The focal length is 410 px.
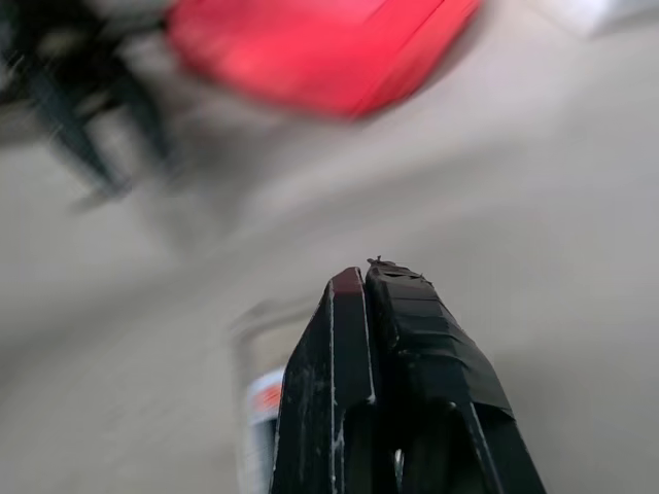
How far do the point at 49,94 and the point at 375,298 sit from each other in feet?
0.59

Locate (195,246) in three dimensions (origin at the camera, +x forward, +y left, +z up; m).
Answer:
(0.204, 0.065, 0.000)

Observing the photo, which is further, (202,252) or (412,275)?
(202,252)

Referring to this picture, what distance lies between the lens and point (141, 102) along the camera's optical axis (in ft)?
0.63

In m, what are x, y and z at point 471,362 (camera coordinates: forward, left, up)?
(0.061, -0.022, -0.018)

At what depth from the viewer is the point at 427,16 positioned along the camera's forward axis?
0.29m

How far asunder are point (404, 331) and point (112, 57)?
20.7 cm

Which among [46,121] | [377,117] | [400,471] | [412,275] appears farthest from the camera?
[377,117]

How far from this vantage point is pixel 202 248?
0.667 ft

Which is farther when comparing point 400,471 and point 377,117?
point 377,117

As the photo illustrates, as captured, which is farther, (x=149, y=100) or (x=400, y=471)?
(x=149, y=100)

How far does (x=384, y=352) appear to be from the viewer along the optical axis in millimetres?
64

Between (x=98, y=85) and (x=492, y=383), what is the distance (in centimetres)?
21.7

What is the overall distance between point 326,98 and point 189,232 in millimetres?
119

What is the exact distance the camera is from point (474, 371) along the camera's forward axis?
60mm

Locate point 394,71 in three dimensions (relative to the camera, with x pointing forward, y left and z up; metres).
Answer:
(0.257, -0.045, 0.112)

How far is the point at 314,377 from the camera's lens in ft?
0.20

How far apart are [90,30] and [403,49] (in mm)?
182

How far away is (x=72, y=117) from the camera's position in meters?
0.17

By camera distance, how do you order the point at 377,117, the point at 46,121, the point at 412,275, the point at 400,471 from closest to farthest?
the point at 400,471, the point at 412,275, the point at 46,121, the point at 377,117

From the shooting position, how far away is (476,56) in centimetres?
28.5

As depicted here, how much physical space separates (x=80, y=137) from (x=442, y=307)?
16.8cm

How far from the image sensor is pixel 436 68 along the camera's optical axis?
0.28 m
